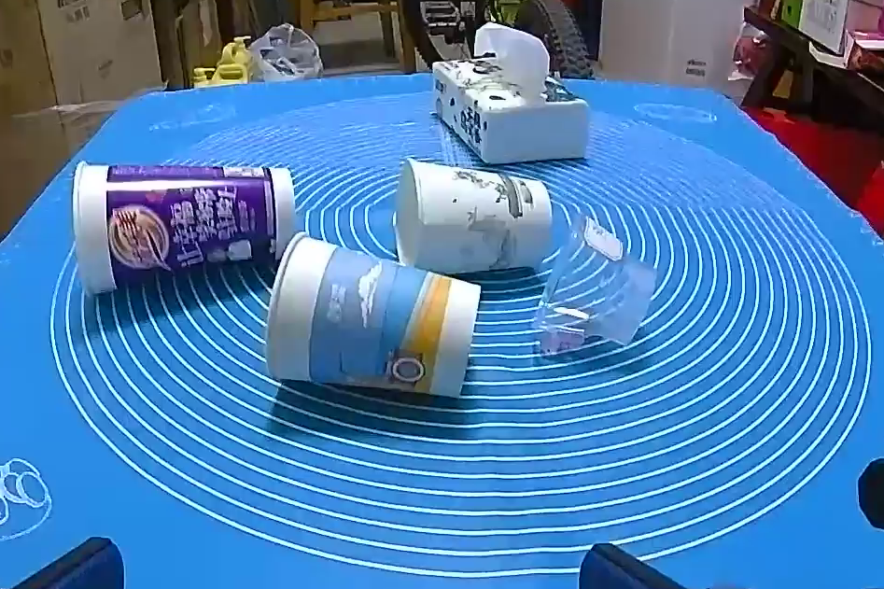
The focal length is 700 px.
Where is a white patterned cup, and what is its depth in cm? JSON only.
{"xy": [472, 217], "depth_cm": 35.9}
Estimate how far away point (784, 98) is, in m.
1.19
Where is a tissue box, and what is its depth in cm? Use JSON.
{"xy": [510, 116], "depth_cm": 49.0}
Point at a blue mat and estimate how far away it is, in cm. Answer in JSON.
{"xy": [356, 517], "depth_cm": 27.0}
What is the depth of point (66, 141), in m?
1.06
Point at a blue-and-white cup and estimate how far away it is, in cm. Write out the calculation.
Location: (370, 330)
Edges: (268, 304), (472, 340)
Apparent span = √((472 − 268)² + (340 − 304)²) = 207 px
Actual span ≈ 8.5 cm
Depth = focal length × actual span / apparent span = 700 × 8.5 / 207 = 28.7 cm
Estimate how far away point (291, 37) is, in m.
1.89
